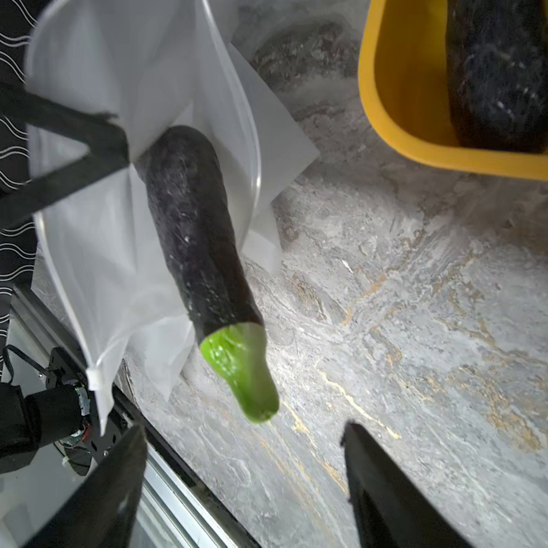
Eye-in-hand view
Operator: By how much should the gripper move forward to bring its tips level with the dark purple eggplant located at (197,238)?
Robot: 5.7 cm more.
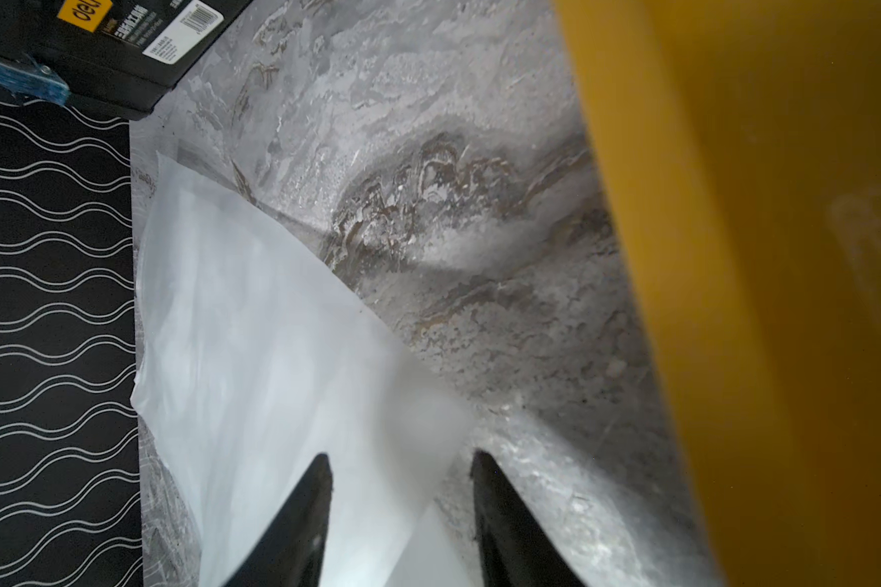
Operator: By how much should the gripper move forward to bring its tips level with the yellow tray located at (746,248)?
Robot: 0.9 cm more.
